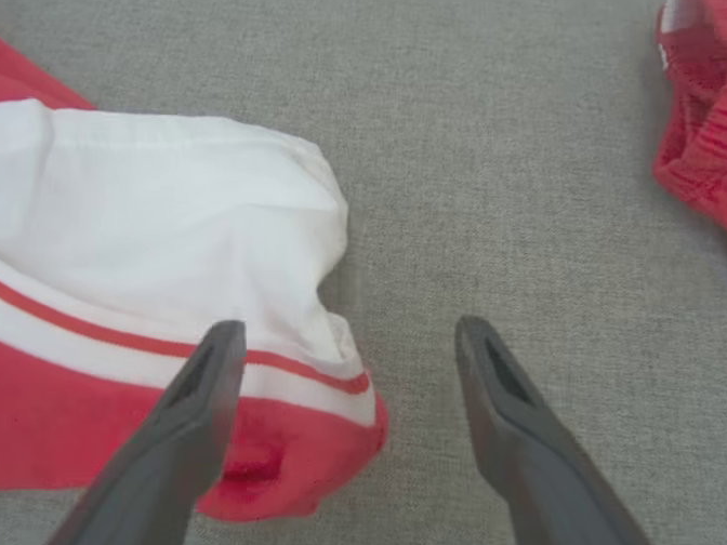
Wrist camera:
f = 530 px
viewer distance to the point at (7,170) = 6.7 inches.
the point at (465,531) distance from lens = 5.8 inches.
the point at (658,241) distance from lens = 7.5 inches.
3D distance between the point at (673,319) and the point at (530,330) = 2.0 inches.
the point at (247,162) observed depth = 6.9 inches.
direct distance the point at (247,162)–the point at (658,241) = 5.8 inches.
